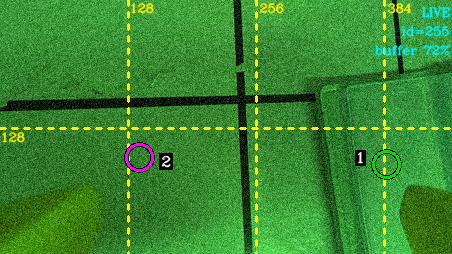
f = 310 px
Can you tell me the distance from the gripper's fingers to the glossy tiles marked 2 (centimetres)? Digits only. 5.6
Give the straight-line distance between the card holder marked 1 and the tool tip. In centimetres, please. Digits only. 9.4
